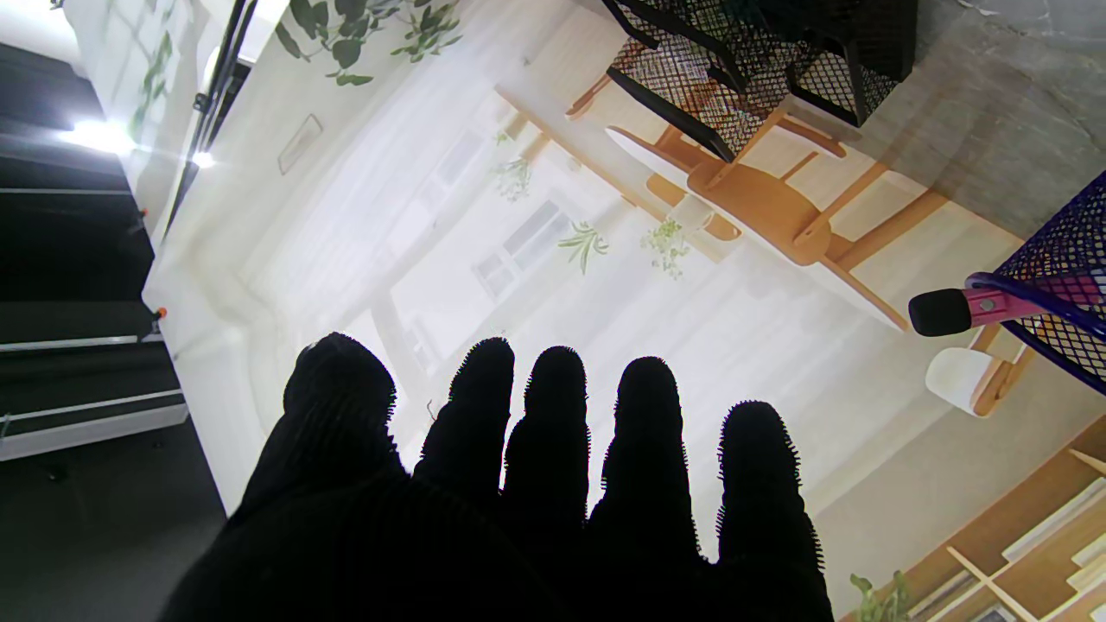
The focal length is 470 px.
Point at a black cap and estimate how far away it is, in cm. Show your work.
Position in the image: (938, 307)
Edge pixels: (936, 291), (944, 335)
Span in pixels = sqrt((944 - 936)^2 + (335 - 291)^2) = 45 px
Actual span ≈ 1.7 cm
Distance from the camera = focal length * actual span / span in pixels = 470 * 1.7 / 45 = 17.8 cm
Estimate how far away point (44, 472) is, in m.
2.405
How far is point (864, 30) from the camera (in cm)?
24.5
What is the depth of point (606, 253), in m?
0.576
